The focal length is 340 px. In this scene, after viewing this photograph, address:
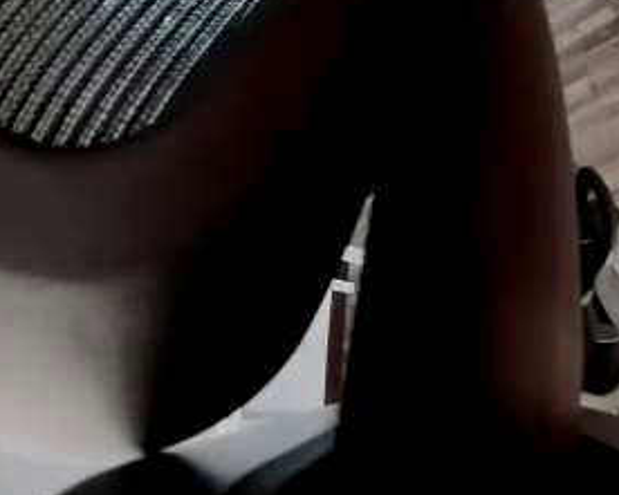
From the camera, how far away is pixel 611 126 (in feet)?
2.412

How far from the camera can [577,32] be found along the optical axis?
35.81 inches

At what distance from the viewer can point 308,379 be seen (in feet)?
5.427

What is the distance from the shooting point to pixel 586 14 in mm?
877
